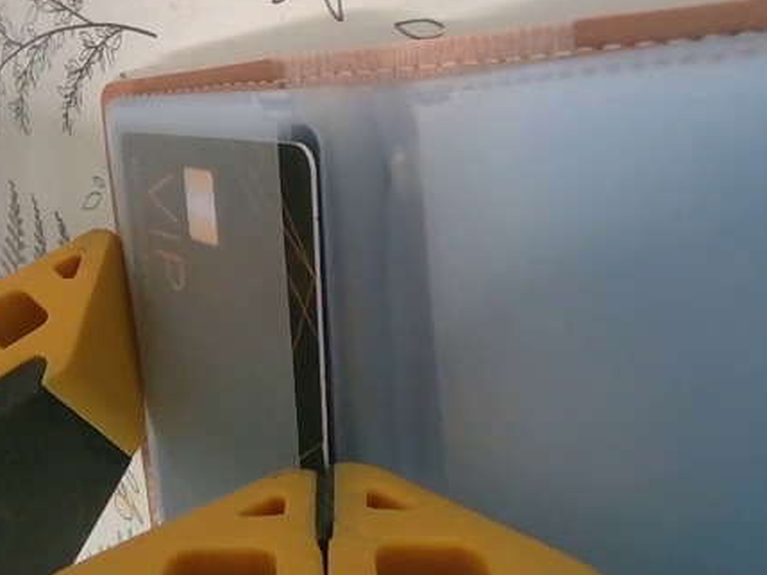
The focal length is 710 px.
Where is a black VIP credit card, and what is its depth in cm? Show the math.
Pixel: (222, 231)
Endpoints: (216, 139), (233, 472)
Apparent size = √((233 - 216)² + (472 - 139)²) = 333 px
Physical size ≈ 5.5 cm
Depth = focal length × physical size / apparent size = 710 × 5.5 / 333 = 11.7 cm
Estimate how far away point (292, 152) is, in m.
0.094
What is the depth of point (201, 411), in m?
0.122
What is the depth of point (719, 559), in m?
0.076
